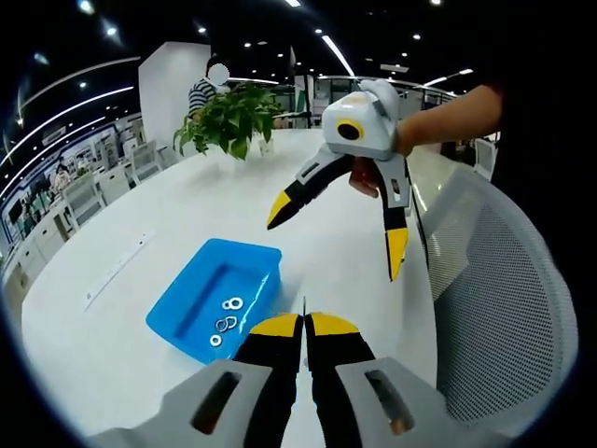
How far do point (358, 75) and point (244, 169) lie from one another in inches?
228.98

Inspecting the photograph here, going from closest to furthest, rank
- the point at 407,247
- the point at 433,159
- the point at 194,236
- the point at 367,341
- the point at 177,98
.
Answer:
the point at 367,341, the point at 407,247, the point at 194,236, the point at 177,98, the point at 433,159

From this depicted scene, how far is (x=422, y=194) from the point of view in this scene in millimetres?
2253

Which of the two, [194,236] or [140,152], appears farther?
[140,152]

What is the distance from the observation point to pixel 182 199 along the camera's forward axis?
53.5cm

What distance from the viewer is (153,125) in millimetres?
2191

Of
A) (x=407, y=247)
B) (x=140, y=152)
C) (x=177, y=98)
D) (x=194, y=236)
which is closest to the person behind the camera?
(x=407, y=247)

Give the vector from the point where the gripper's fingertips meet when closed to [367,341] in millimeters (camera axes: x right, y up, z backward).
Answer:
(71, -77, -76)

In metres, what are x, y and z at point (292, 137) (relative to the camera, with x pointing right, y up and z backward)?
(-0.069, 0.597, -1.263)

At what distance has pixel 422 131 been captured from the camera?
0.218 meters

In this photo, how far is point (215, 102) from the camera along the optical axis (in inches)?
22.19

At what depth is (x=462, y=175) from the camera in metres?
0.278

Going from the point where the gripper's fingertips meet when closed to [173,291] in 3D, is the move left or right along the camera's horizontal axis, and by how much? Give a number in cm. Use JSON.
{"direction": "left", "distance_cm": 16.9}

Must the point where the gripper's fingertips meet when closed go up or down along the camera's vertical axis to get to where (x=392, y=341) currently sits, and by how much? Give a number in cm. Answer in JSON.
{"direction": "down", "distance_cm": 7.9}

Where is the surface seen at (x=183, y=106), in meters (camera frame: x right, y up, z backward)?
(-1.860, 1.835, -2.253)

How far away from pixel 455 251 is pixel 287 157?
73.3 cm

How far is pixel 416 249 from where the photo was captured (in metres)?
0.311

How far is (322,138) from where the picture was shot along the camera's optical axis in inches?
47.04

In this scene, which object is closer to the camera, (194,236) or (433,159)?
(194,236)

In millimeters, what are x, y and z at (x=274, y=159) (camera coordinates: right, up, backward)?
(-120, 282, -813)

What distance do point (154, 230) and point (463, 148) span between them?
18.395ft

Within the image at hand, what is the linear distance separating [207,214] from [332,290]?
0.354 m

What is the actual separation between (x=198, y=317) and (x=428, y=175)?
360.4 centimetres

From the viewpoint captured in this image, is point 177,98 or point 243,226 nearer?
point 243,226

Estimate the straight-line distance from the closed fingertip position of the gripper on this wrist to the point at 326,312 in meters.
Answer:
0.129

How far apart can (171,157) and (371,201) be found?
2991mm

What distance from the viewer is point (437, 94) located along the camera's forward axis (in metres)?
3.825
